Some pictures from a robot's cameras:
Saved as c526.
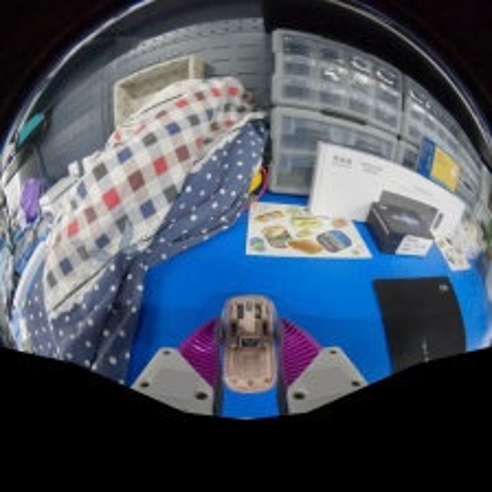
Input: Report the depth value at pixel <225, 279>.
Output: 9.8 inches
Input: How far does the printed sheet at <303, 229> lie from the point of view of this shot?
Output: 12.9 inches
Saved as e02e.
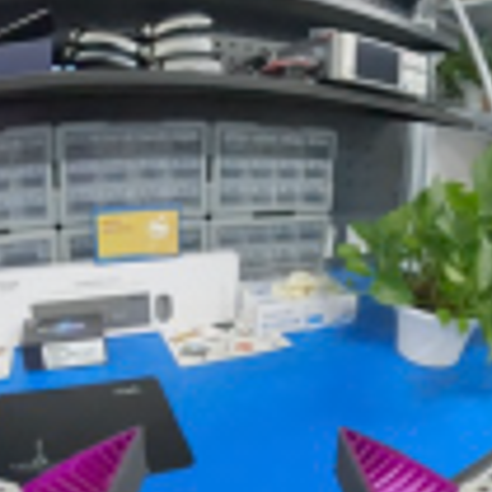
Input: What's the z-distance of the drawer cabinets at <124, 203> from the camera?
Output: 29.3 inches
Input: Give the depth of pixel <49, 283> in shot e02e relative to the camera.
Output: 26.0 inches
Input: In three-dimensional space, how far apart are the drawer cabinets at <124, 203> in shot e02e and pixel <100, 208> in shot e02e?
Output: 1.8 inches
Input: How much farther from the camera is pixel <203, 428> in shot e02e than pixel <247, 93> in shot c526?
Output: 7.5 inches
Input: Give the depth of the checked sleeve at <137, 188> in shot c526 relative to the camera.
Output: 7.6 inches
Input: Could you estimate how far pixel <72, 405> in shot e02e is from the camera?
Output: 20.6 inches
